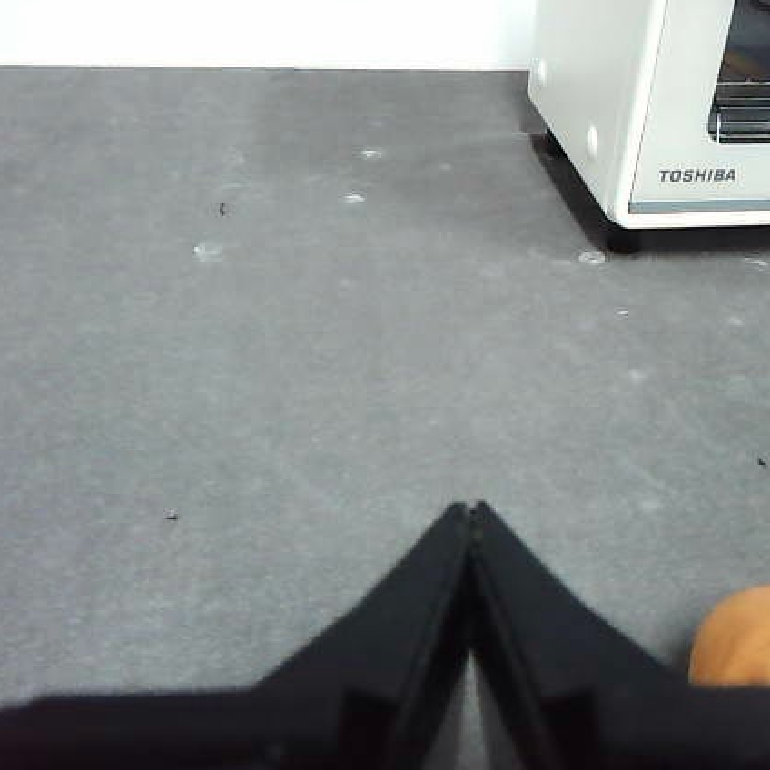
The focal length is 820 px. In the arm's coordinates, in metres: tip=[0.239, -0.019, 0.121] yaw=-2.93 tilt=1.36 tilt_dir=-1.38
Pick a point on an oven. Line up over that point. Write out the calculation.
Oven: pixel (600, 39)
Going straight down, the gripper lands: below the image
Error right in the image ~ 0.070 m
Error up in the image ~ 0.372 m
Image right, in the arm's axes = (cos(yaw), sin(yaw)) = (cos(-2.93), sin(-2.93)) = (-0.978, -0.210)
Image up, in the arm's axes = (-sin(yaw), cos(yaw)) = (0.210, -0.978)
Move = error right * image right + error up * image up = 0.070 * (-0.978, -0.210) + 0.372 * (0.210, -0.978) = (0.010, -0.379) m
Target = tip + move = (0.239, -0.019) + (0.010, -0.379) = (0.249, -0.398) m
Length of the move = sqrt(0.010**2 + (-0.379)**2) = 0.379 m
Lined up to begin with (within 0.02 m)? 0.379 >= 0.02, so no
